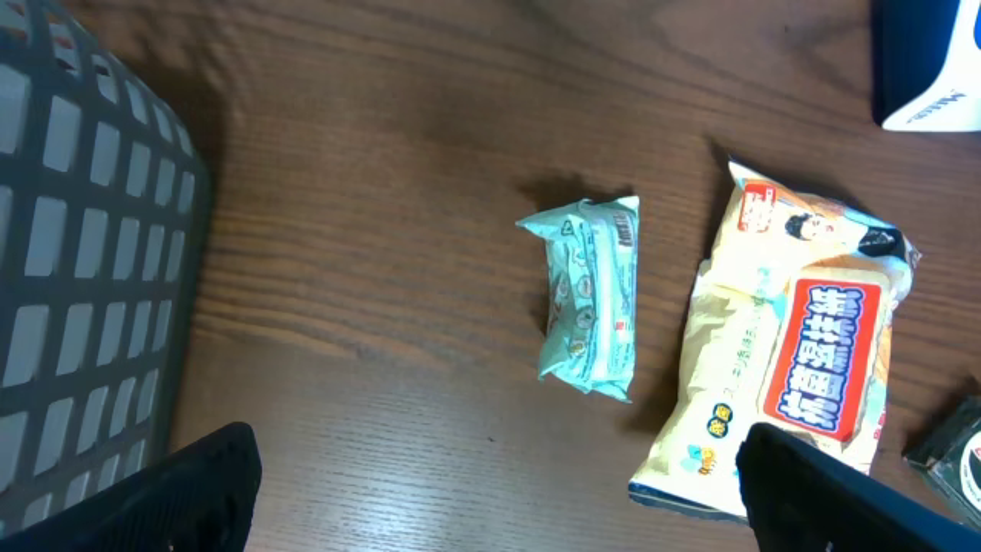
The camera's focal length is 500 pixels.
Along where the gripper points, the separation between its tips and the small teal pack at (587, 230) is 19.3 centimetres.
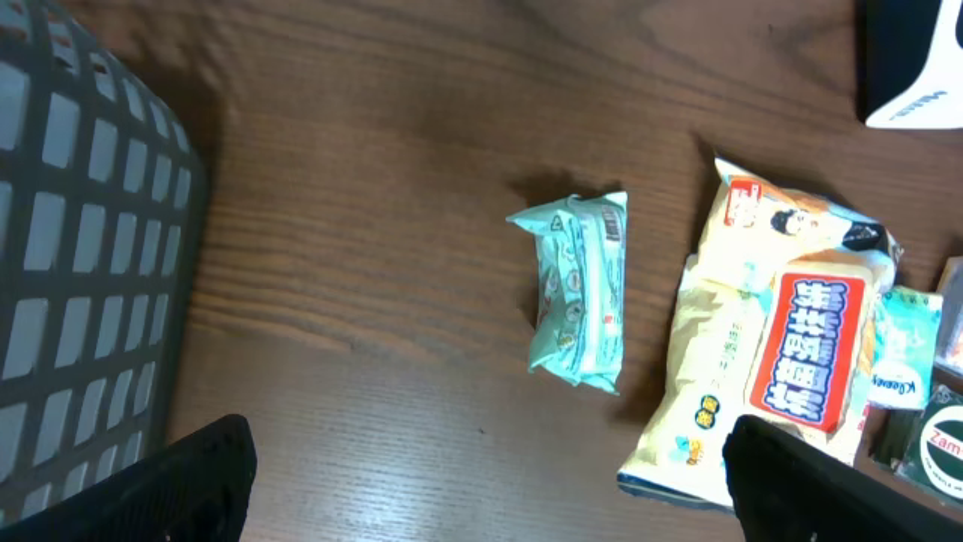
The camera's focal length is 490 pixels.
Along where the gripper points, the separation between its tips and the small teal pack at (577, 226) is 19.2 centimetres.
